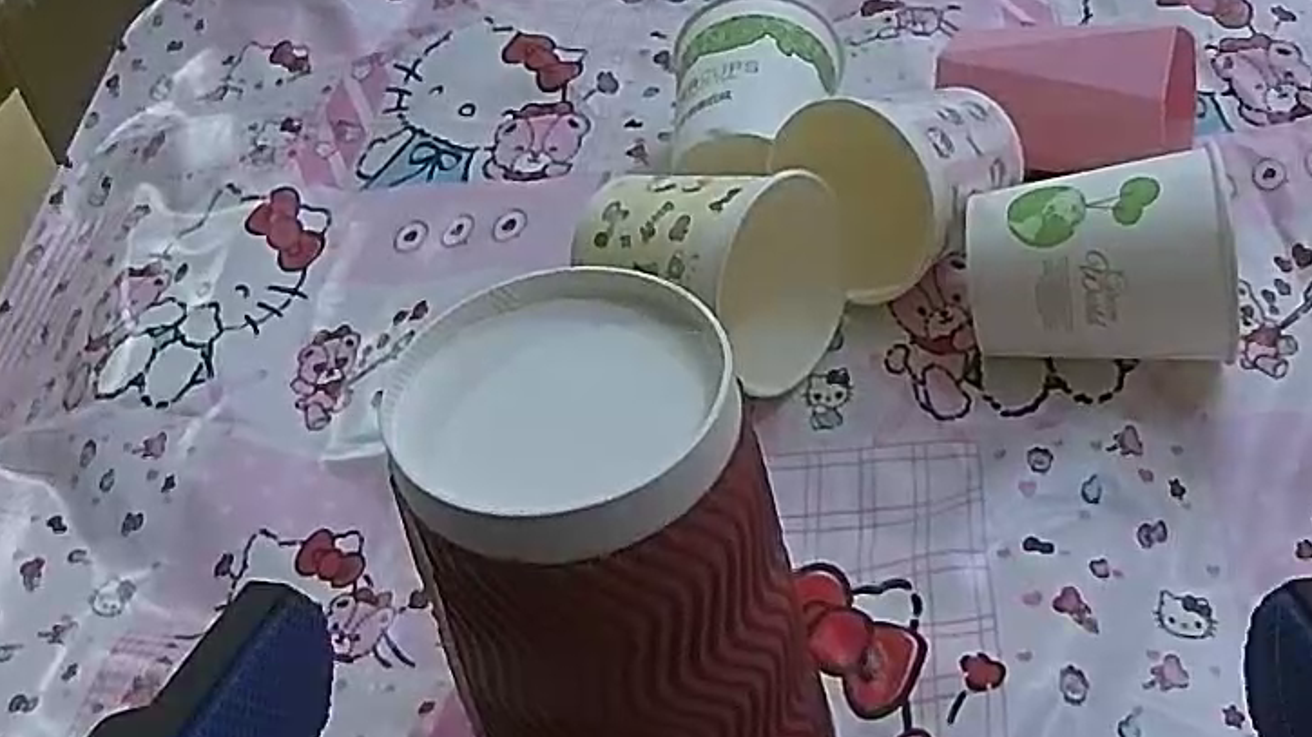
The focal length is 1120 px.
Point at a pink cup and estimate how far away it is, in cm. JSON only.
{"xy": [1070, 95], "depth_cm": 39.7}
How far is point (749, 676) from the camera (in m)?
0.192
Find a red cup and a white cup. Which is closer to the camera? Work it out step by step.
Red cup: at (617, 611), depth ≈ 16.9 cm
White cup: at (1106, 258), depth ≈ 32.0 cm
Depths: 16.9 < 32.0
Closer: red cup
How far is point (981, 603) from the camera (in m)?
0.285
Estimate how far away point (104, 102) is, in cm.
55.0
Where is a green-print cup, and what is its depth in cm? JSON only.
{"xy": [752, 76], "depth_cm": 41.3}
